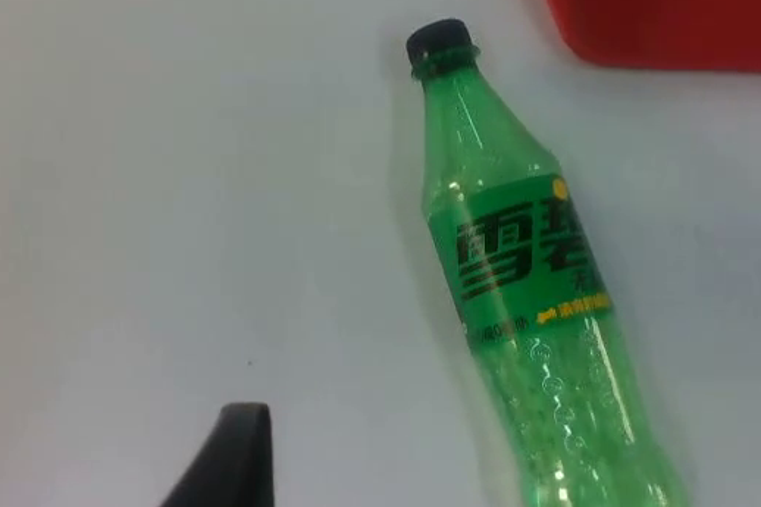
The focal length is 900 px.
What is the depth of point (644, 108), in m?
0.440
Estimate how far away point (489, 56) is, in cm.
44.8
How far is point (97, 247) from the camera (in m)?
0.420
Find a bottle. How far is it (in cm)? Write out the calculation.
Position in the image: (603, 491)
Opposite edges: (462, 322), (599, 275)
Size in pixels = √((599 - 462)² + (322 - 275)²) = 145 px
Actual size ≈ 5.8 cm
Depth = focal length · actual size / size in pixels = 900 · 5.8 / 145 = 36.0 cm
